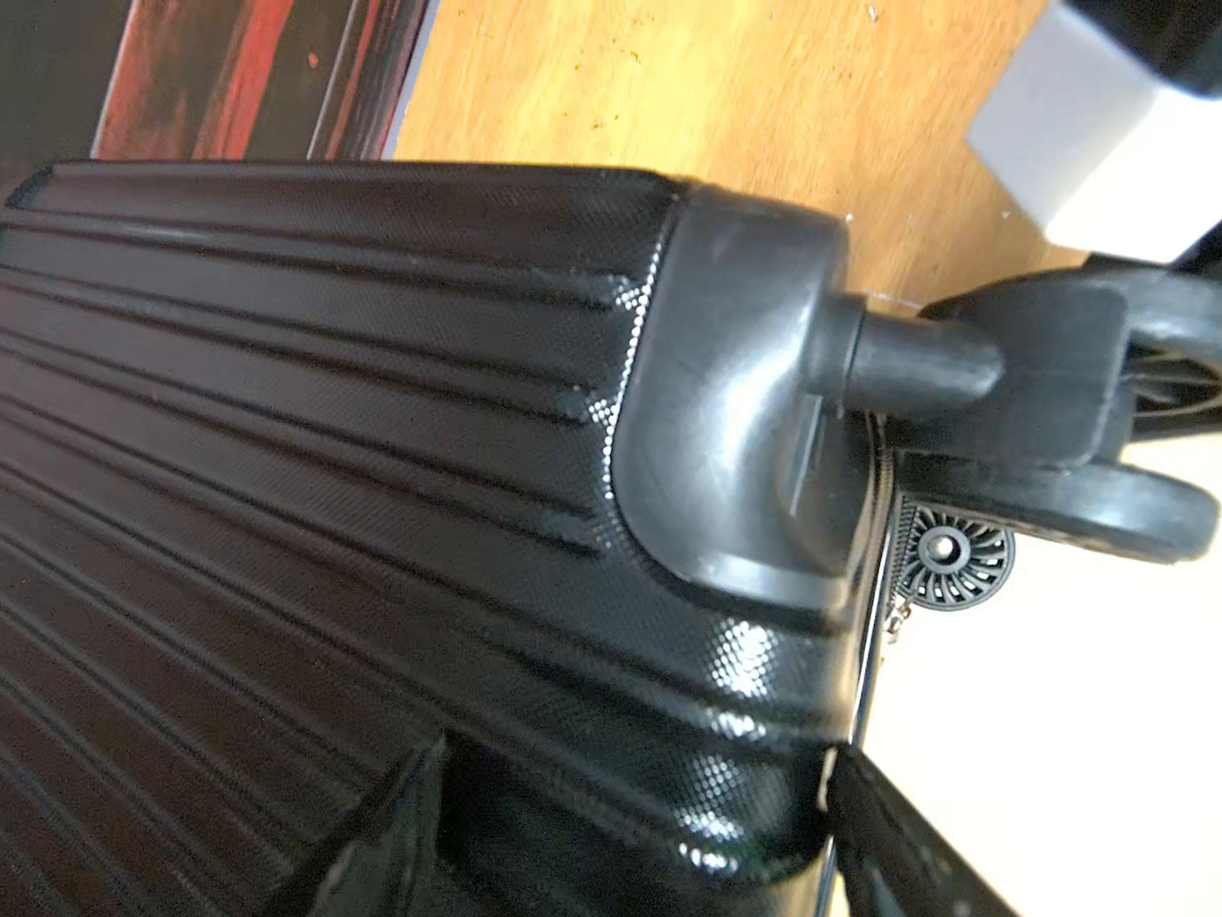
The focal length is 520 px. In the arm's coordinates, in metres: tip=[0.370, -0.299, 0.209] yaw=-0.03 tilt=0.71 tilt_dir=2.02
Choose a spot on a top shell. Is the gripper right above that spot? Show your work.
Top shell: at (260, 405)
Going straight down, the gripper lands at: (611, 762)
Error right in the picture ~ -0.083 m
Error up in the picture ~ 0.069 m
Picture right, in the arm's axes = (cos(yaw), sin(yaw)) = (cos(-0.03), sin(-0.03)) = (1.000, -0.030)
Picture up, in the arm's axes = (-sin(yaw), cos(yaw)) = (0.030, 1.000)
Move = error right * picture right + error up * picture up = -0.083 * (1.000, -0.030) + 0.069 * (0.030, 1.000) = (-0.081, 0.071) m
New position = tip + move = (0.370, -0.299) + (-0.081, 0.071) = (0.289, -0.228) m
Distance to move = sqrt((-0.081)**2 + 0.071**2) = 0.108 m
Lined up (within 0.02 m)? 0.108 >= 0.02, so no
